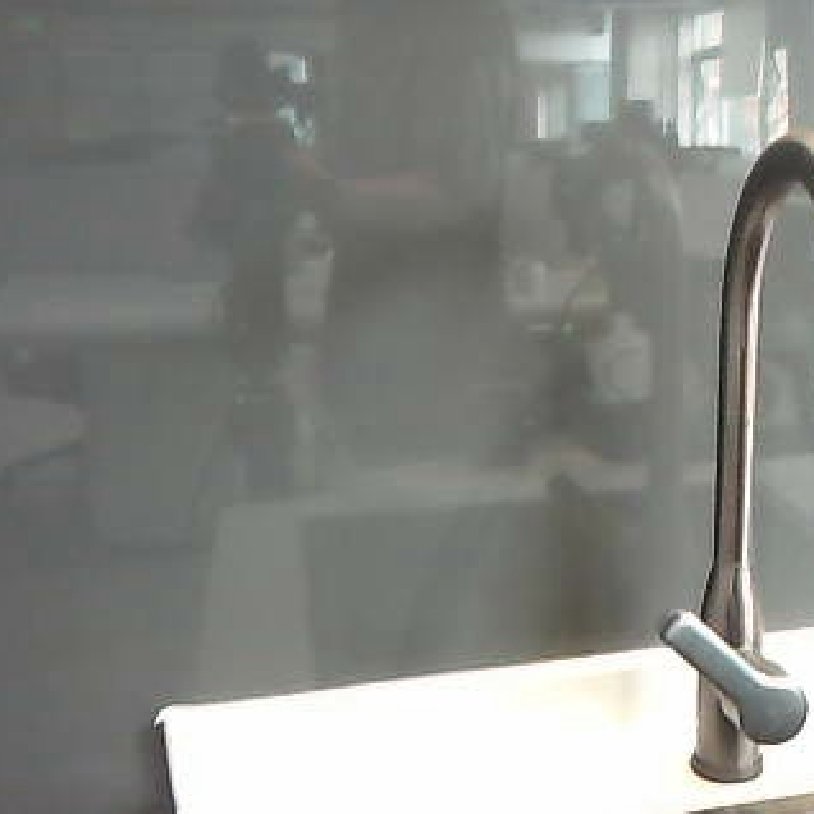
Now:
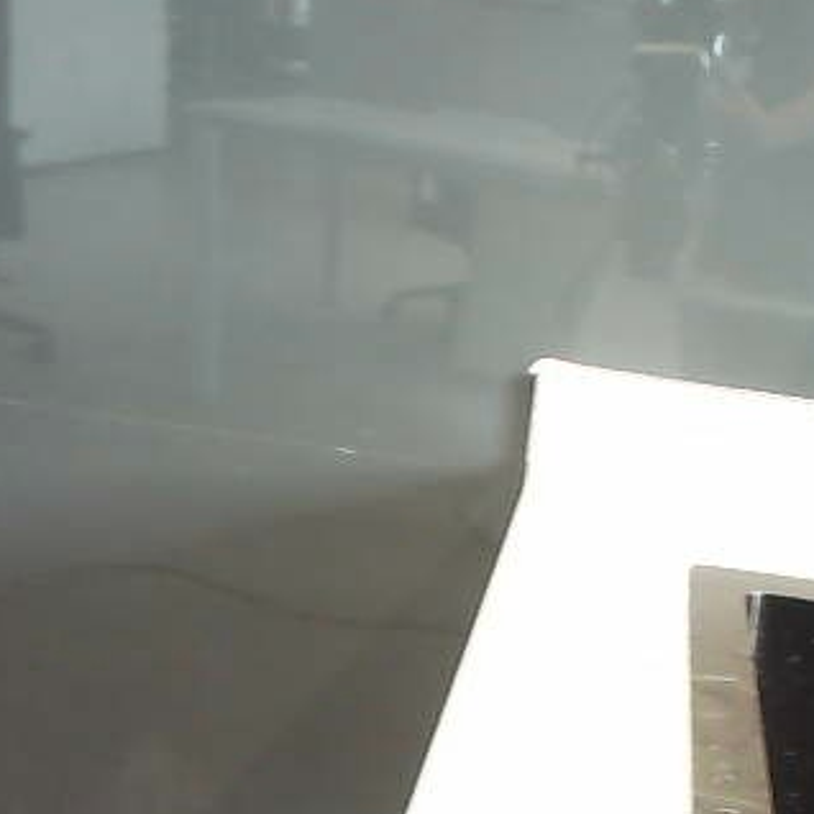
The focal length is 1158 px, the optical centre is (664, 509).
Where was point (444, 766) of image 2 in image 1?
out of view
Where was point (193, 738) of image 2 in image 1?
out of view
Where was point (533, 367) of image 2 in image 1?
[160, 715]
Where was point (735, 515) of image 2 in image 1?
[375, 793]
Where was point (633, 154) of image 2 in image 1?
[206, 526]
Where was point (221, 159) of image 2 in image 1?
out of view
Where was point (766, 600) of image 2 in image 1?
out of view
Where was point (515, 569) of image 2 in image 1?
out of view
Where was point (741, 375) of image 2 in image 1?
[351, 670]
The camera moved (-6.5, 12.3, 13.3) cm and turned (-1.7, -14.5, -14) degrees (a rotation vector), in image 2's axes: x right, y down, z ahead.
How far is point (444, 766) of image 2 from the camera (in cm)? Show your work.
In image 1: out of view, so can't triangulate
Depth ~ 34.7 cm
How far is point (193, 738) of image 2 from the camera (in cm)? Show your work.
In image 1: out of view, so can't triangulate
Depth ~ 67.8 cm
